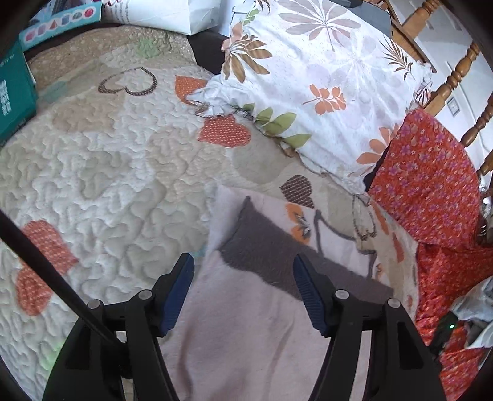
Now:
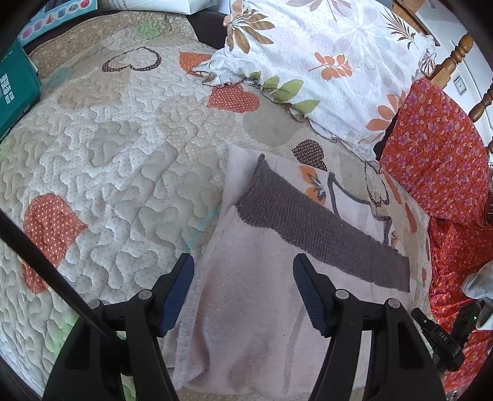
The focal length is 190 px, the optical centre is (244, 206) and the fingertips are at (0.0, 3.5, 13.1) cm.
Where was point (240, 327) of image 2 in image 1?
[219, 363]
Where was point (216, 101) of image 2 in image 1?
[208, 134]
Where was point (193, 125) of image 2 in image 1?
[182, 161]
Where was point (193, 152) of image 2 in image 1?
[181, 190]
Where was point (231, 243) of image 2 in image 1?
[213, 287]
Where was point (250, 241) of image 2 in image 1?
[231, 284]
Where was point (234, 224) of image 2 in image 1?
[216, 268]
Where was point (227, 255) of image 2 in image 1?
[208, 298]
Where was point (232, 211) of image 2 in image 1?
[215, 256]
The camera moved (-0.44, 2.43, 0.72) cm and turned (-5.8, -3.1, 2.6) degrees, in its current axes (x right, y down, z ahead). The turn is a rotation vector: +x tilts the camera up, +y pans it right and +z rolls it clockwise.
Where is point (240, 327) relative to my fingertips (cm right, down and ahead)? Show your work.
Match in image 1: (219, 363)
Lens distortion: too large to triangulate
Estimated depth ~ 13.1 cm
Right of the camera ~ -0.3 cm
Down from the camera ~ 9.7 cm
Offset = (right, down, depth) - fingertips = (-0.3, 9.7, 13.1) - (0.0, 3.5, 13.1) = (-0.3, 6.2, 0.0) cm
Between the fingers? no
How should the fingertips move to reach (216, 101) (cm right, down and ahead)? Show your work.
Match in image 1: (208, 134)
Lens distortion: too large to triangulate
Estimated depth ~ 24.6 cm
Right of the camera ~ -4.0 cm
Down from the camera ~ -15.4 cm
Offset = (right, down, depth) - fingertips = (-4.0, -15.4, 24.6) - (0.0, 3.5, 13.1) = (-4.0, -18.9, 11.5) cm
Between the fingers? no
